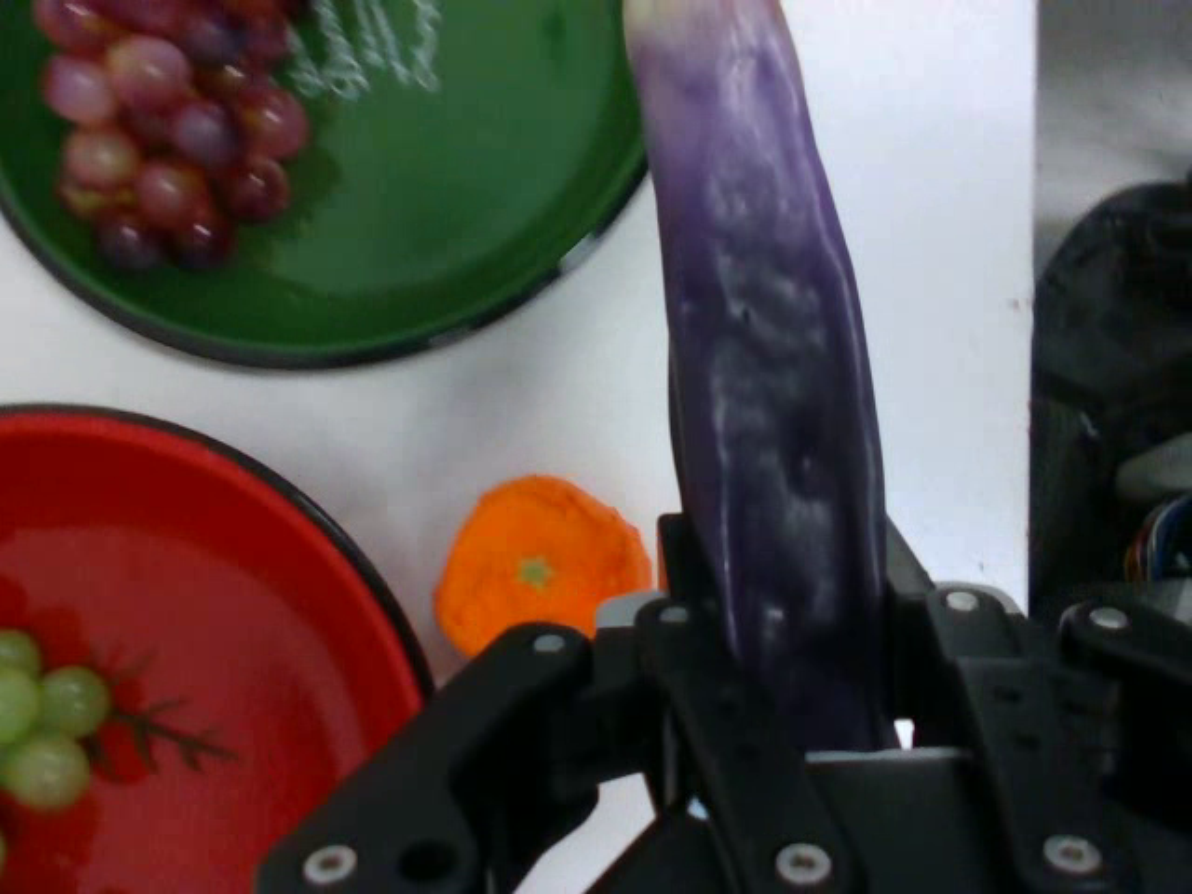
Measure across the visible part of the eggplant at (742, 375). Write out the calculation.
Actual span ≈ 2.9 cm
Edges: (669, 384), (867, 362)
Apparent span = sqrt((867 - 669)^2 + (384 - 362)^2) = 199 px
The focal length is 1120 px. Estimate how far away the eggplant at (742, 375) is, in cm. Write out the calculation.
Distance from the camera = focal length * actual span / apparent span = 1120 * 2.9 / 199 = 16.3 cm
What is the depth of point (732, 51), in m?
0.16
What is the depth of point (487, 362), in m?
0.35
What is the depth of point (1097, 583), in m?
0.72
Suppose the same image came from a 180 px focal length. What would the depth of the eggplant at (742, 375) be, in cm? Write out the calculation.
Distance from the camera = focal length * actual span / apparent span = 180 * 2.9 / 199 = 2.6 cm
